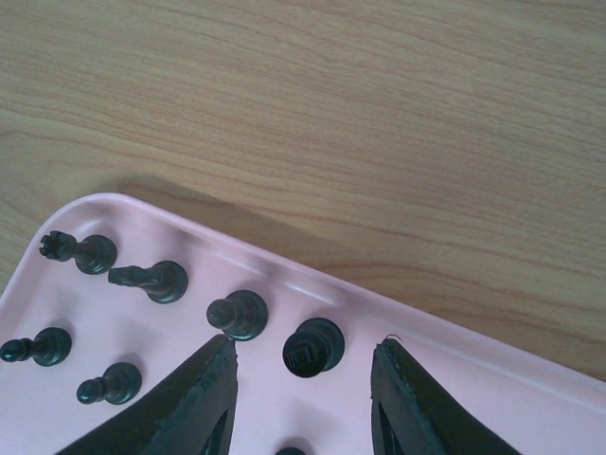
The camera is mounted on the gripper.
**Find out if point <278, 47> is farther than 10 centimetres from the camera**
yes

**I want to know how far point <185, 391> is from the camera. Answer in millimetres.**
62 millimetres from the camera.

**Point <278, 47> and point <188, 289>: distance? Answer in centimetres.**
Approximately 12.1 centimetres.

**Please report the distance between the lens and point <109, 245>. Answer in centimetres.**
The camera is 16.0 centimetres from point <109, 245>.

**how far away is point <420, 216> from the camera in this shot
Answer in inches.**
5.9 inches, roughly.

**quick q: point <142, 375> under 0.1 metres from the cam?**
no

